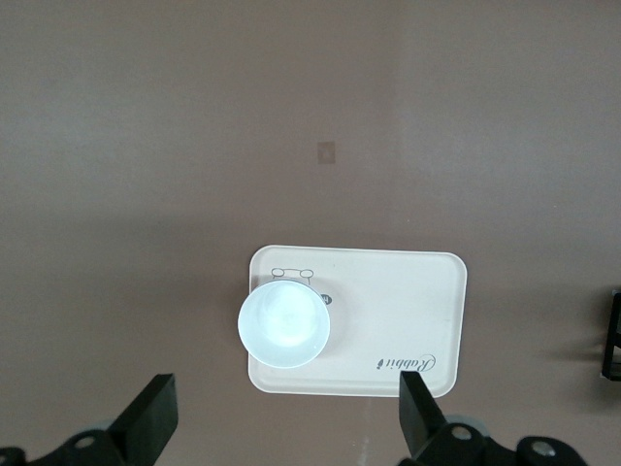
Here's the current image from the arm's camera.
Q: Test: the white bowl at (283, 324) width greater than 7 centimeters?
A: Yep
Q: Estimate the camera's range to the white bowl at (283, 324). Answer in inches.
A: 20.8 inches
